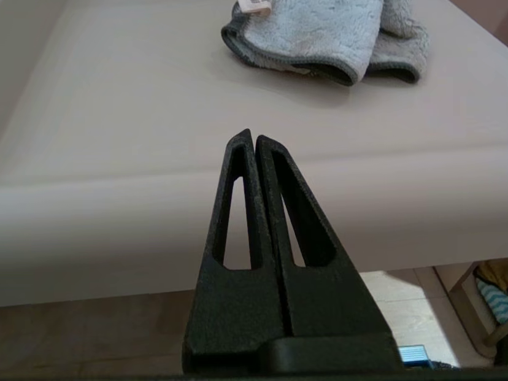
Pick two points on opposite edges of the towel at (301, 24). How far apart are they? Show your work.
Real span ≈ 14.4 cm
Edge pixels: (222, 29), (412, 18)
Span in pixels = √((412 − 222)² + (29 − 18)²) = 190 px
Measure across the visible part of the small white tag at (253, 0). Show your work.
Real span ≈ 2.4 cm
Edge pixels: (237, 0), (272, 0)
Span in pixels = 272 − 237 = 35 px
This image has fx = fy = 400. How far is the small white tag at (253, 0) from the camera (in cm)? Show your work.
Distance from the camera = focal length × real span / span in pixels = 400 × 2.4 / 35 = 27.4 cm
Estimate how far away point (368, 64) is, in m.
0.26
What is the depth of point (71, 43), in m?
0.33
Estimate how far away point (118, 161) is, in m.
0.23
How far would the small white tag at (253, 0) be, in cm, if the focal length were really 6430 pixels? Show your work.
Distance from the camera = focal length × real span / span in pixels = 6430 × 2.4 / 35 = 440.9 cm
